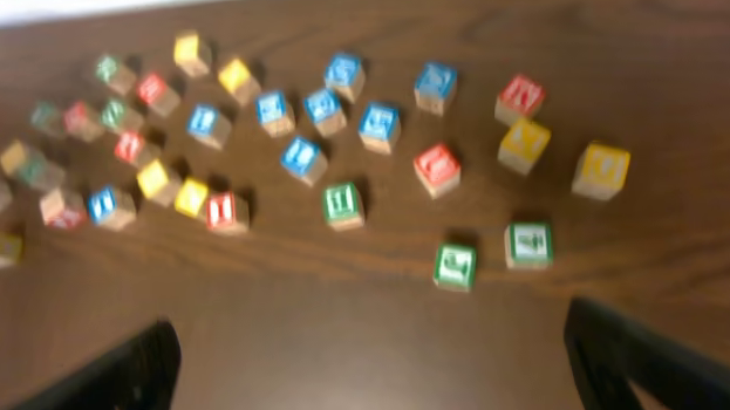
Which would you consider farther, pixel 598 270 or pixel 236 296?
pixel 236 296

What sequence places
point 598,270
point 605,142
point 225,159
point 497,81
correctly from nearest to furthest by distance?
point 598,270 < point 605,142 < point 497,81 < point 225,159

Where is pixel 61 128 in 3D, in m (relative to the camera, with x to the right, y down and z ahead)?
(-0.389, -0.098, 0.475)

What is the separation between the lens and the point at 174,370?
0.09 meters

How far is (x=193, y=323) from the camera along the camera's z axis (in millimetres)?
372

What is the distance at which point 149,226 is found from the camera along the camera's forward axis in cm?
41.5

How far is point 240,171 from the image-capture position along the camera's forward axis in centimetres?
40.8

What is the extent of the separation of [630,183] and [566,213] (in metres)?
0.06

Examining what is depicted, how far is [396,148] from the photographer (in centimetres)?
37.6

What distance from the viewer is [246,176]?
0.40 m

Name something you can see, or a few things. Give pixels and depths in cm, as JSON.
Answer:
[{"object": "red block", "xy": [522, 97], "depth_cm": 33.1}]

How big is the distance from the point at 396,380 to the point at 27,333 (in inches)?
16.13

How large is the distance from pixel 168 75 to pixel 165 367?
479 mm

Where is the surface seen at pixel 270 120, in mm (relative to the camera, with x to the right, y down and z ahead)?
(-96, -86, 381)

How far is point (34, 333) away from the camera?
41.0 cm

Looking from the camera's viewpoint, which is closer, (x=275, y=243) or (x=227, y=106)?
(x=275, y=243)

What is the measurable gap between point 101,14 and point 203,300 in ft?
1.52

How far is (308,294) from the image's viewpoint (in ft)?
1.16
